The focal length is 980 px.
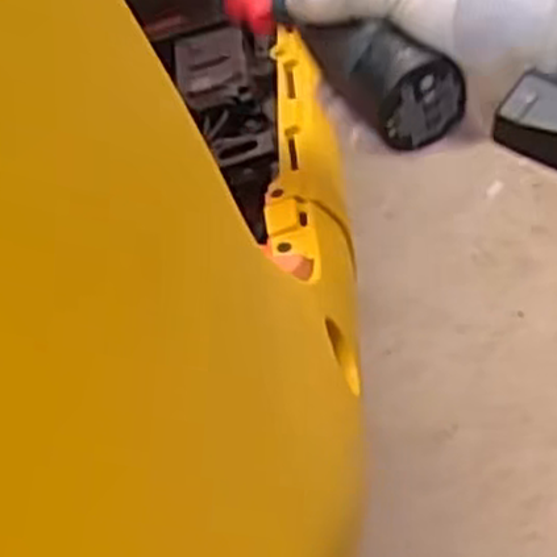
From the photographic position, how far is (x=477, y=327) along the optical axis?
935 mm

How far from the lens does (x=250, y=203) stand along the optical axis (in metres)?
0.693

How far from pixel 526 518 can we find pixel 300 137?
0.367 m

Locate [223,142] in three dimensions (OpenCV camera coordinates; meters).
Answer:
(-0.039, -0.100, 0.733)

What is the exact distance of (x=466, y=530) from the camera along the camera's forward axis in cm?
78.9

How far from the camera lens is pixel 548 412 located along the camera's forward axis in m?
0.857

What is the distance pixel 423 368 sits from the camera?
0.909m

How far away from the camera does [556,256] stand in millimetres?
960

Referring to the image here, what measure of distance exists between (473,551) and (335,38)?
1.512 feet

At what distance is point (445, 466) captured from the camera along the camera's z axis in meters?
0.829

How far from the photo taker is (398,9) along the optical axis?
0.449 m

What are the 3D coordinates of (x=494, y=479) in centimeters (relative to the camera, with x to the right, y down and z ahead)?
(18.4, 17.2, 81.9)

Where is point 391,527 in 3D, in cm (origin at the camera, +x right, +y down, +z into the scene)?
(9.2, 20.1, 78.6)

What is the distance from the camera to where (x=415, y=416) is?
2.850 feet
